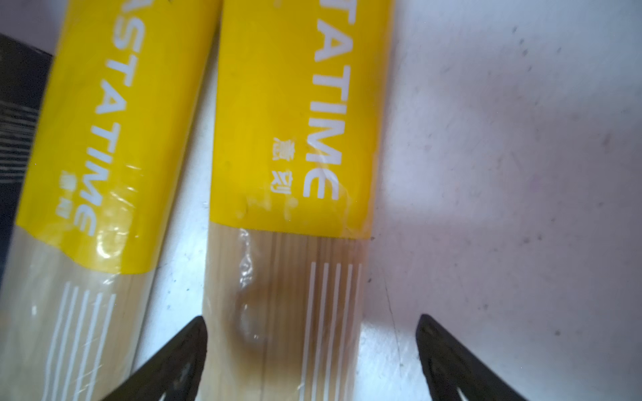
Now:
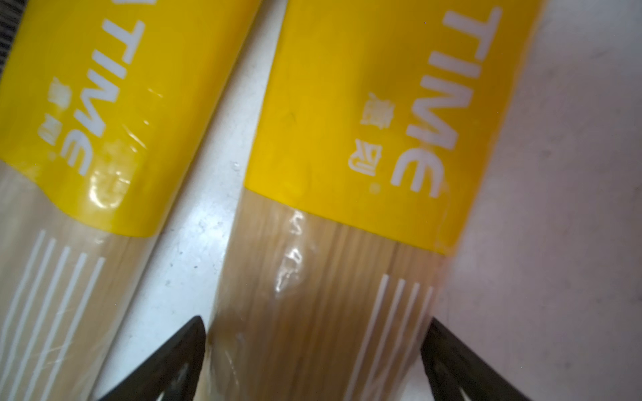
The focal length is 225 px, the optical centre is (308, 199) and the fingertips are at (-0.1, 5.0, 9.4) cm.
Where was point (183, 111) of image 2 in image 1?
[156, 175]
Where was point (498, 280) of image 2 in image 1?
[417, 250]
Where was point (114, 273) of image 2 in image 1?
[124, 305]
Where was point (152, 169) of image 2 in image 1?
[141, 220]
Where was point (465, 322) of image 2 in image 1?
[400, 289]
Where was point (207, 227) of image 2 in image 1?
[191, 256]
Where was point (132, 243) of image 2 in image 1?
[134, 278]
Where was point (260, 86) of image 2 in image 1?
[211, 142]
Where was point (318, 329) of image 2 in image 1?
[273, 312]
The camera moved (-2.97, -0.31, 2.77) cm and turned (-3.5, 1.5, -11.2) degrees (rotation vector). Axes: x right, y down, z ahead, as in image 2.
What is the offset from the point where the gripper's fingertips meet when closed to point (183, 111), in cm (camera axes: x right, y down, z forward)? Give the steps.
Same point in image 1: (156, 175)
Lens distortion: small
With the camera's turn undone = (156, 175) rotated by (3.5, -1.5, 11.2) degrees = (155, 130)
Disparity in x = 155 - 183 = -28 px
Pixels from centre = 155 - 308 = -153 px
Depth = (focal length * move right - pixels from centre * move ahead) / disparity = (225 * (-2.97) - (-153) * 2.77) / (-28) = (-668.25 - (-423.81)) / (-28) = -244.44 / (-28) = 8.7 cm
Right of the camera ≈ -4.8 cm
Down from the camera ≈ -3.2 cm
Offset = (right, down, depth) - fingertips = (-4.8, -3.2, 8.7) - (-0.1, 5.0, 9.4) = (-4.7, -8.2, -0.7) cm
Would the fingertips close on that exact spot? no
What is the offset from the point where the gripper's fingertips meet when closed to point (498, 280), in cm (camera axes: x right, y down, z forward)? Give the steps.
Same point in image 1: (417, 250)
Lens distortion: small
With the camera's turn undone = (417, 250) rotated by (3.5, -1.5, 11.2) degrees = (398, 254)
Disparity in x = 398 - 498 = -100 px
Pixels from centre = 398 - 308 = 90 px
Depth = (focal length * move right - pixels from centre * move ahead) / disparity = (225 * (-2.97) - 90 * 2.77) / (-100) = (-668.25 - 249.3) / (-100) = -917.55 / (-100) = 9.2 cm
Right of the camera ≈ 7.8 cm
Down from the camera ≈ 3.1 cm
Offset = (right, down, depth) - fingertips = (7.8, 3.1, 9.2) - (-0.1, 5.0, 9.4) = (7.9, -1.9, -0.2) cm
Would the fingertips close on that exact spot? no
